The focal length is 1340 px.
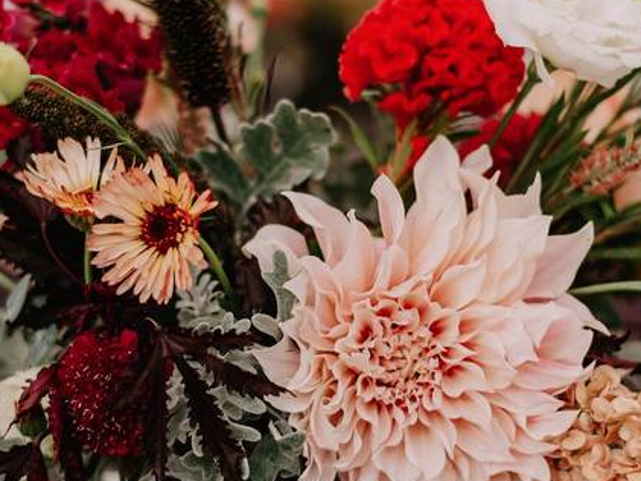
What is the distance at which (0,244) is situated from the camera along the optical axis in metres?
0.64

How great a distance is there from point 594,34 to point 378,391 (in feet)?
0.61

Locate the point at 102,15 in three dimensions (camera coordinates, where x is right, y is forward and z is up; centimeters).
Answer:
(-11, 67, 11)

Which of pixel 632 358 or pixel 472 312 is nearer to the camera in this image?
pixel 472 312

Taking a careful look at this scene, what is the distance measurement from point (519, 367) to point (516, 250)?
0.17ft

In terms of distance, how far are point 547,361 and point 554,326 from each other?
0.02 metres

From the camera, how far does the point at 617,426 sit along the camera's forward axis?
60 centimetres

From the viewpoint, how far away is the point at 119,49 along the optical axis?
0.66m

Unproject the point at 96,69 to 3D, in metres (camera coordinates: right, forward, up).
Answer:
(-0.11, 0.65, 0.08)

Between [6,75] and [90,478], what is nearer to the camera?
[6,75]

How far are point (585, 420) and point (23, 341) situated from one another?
309mm

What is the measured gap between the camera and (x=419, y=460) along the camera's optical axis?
599 millimetres

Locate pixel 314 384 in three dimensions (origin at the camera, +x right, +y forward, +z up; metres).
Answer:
(0.00, 0.60, -0.06)

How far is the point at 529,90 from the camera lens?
0.67m

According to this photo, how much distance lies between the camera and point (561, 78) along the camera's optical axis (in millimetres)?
724

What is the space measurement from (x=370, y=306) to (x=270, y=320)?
46 mm

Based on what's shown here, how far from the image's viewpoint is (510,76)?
0.64 meters

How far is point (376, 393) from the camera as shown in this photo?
598 millimetres

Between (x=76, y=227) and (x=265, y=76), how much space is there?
0.58 ft

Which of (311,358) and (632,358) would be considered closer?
(311,358)

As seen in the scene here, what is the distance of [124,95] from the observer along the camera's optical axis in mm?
663
